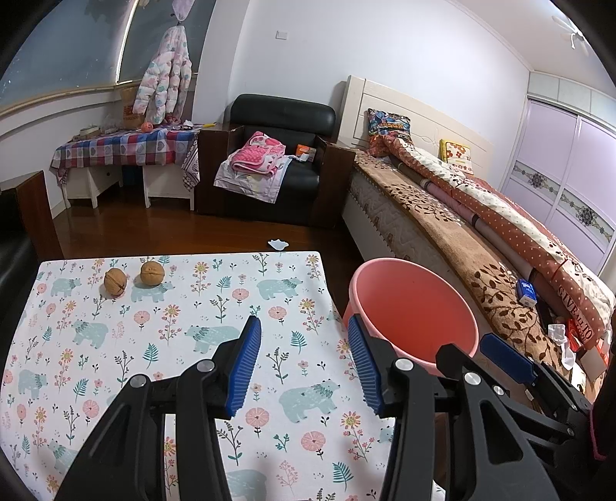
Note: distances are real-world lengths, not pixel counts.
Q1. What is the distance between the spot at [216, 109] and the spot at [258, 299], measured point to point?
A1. 184.0 centimeters

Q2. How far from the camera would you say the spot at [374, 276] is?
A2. 38.8 centimeters

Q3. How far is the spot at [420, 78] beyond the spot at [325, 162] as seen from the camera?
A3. 19.9 centimeters

